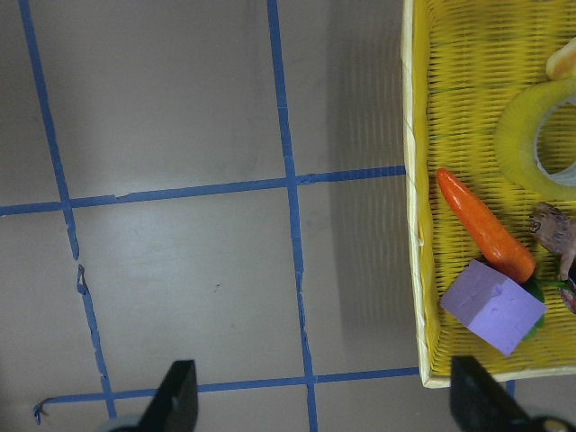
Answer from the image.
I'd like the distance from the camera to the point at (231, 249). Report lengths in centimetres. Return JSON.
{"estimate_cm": 46}

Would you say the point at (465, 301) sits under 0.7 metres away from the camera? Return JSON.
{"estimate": true}

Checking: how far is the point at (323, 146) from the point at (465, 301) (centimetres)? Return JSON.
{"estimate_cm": 21}

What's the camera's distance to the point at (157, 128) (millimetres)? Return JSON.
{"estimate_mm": 427}

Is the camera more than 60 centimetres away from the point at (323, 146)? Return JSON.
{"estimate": false}

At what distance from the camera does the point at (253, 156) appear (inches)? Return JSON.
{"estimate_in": 17}

